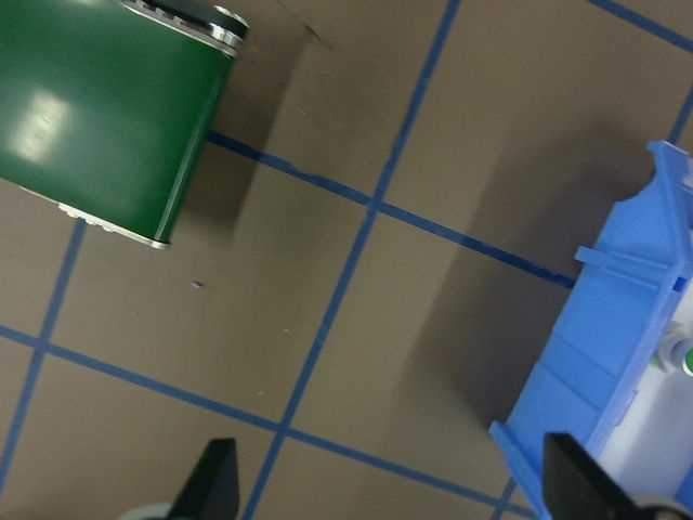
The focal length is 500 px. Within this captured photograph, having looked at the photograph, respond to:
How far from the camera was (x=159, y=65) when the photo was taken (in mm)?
368

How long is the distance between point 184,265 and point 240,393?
13.5cm

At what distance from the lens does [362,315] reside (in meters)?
0.480

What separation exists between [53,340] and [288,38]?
0.352 m

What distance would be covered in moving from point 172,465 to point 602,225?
480mm

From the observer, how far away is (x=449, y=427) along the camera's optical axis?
1.656 feet

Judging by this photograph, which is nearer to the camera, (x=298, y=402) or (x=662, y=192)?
(x=662, y=192)

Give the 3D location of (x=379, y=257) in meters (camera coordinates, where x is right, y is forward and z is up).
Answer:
(0.027, 0.472, 0.002)

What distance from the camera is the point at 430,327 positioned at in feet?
1.596

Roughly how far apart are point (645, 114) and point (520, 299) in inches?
8.13

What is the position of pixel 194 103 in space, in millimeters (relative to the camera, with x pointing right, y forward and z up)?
(-117, 374, 116)

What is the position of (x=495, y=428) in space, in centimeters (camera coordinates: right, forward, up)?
(14.2, 49.3, -16.7)

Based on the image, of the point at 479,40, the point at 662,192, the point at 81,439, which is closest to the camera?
the point at 662,192

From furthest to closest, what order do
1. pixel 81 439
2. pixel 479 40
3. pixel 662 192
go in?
pixel 81 439 > pixel 479 40 > pixel 662 192

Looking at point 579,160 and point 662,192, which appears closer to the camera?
point 662,192

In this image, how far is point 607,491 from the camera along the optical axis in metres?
0.113

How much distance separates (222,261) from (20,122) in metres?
0.189

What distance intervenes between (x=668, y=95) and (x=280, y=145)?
0.361 metres

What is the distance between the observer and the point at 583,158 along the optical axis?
0.467 meters

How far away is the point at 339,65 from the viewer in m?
0.442

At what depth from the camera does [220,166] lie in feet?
1.477

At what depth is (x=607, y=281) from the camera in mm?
429
